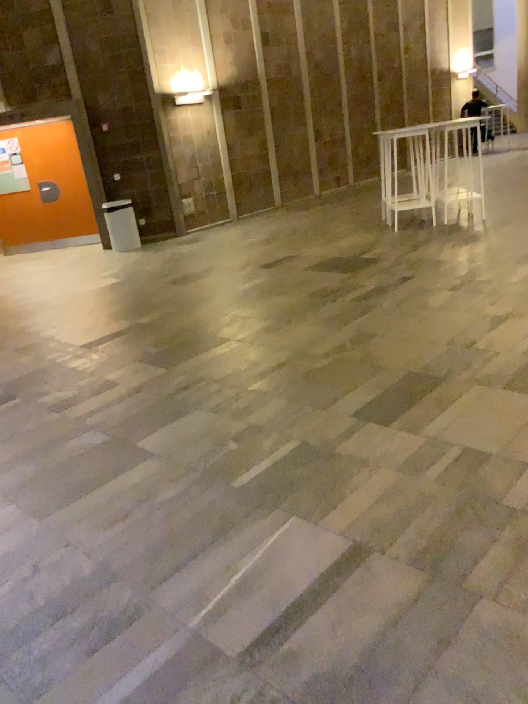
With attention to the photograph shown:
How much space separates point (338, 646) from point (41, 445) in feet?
6.84

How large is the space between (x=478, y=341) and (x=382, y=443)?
1.32 m

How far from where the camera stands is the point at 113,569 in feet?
6.90

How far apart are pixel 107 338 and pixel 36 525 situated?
2511 millimetres

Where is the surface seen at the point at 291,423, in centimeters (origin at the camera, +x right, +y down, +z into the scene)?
(15, 41, 299)

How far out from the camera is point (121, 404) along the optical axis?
3529 millimetres

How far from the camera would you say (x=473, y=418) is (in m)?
2.75

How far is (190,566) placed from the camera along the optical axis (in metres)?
2.05

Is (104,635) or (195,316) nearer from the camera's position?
(104,635)

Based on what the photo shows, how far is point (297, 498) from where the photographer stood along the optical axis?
2.36m

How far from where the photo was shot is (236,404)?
330 centimetres

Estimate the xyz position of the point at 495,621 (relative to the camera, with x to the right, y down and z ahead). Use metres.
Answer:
(0.66, 0.79, 1.66)

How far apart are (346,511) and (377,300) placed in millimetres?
2727

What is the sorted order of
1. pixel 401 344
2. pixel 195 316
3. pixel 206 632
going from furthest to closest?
pixel 195 316 → pixel 401 344 → pixel 206 632

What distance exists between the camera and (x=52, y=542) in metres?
2.32

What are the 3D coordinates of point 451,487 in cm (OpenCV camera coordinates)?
(73, 55, 227)

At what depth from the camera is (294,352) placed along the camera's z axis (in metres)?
3.90

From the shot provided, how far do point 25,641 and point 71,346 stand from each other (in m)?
3.16

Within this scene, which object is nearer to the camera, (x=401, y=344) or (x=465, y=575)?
(x=465, y=575)

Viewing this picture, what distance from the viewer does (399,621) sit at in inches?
67.0

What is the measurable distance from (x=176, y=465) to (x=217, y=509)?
1.52 ft

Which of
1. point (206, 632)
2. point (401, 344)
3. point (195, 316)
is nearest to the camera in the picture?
point (206, 632)

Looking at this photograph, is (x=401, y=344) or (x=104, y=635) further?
(x=401, y=344)
